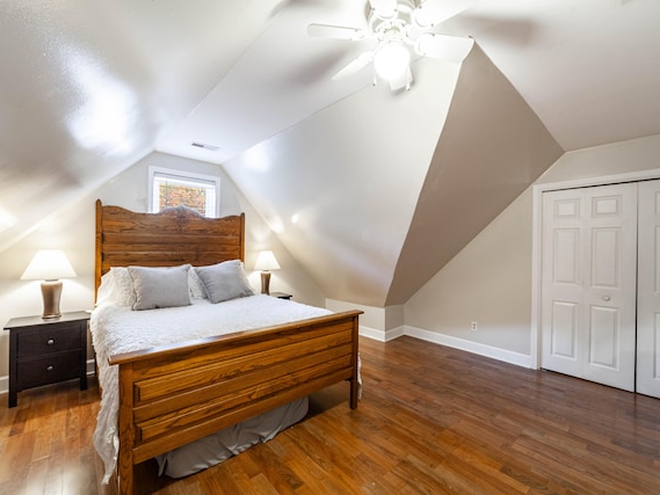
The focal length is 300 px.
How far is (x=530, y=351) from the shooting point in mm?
3194

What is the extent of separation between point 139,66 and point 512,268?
3.68 m

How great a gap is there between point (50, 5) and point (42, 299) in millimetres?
3140

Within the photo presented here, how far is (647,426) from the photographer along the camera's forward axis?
2146 mm

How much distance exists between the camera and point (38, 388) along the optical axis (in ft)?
8.89

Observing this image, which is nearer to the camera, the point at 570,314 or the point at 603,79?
the point at 603,79

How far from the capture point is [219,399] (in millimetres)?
1731

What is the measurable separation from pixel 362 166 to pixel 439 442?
2145mm

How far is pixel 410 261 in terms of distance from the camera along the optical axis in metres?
3.39

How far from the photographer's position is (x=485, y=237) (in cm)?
357

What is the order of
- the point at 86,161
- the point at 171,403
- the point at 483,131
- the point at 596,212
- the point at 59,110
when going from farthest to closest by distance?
the point at 596,212 > the point at 483,131 > the point at 86,161 > the point at 171,403 > the point at 59,110

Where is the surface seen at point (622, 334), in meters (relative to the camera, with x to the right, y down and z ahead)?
(2.70, 0.80, 2.69)

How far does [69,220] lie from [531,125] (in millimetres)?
4266

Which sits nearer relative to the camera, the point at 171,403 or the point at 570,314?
the point at 171,403

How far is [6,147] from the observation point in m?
1.05

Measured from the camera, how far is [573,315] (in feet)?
9.73

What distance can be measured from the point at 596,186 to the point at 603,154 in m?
0.29

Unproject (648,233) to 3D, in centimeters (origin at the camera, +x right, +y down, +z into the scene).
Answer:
(282, -12, 256)

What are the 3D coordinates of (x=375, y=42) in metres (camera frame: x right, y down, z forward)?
(0.26, -1.14, 1.66)

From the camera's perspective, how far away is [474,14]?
1467mm

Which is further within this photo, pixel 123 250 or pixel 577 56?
pixel 123 250

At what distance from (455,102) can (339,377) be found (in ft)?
6.95

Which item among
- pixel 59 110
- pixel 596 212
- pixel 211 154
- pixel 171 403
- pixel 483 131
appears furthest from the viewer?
pixel 211 154
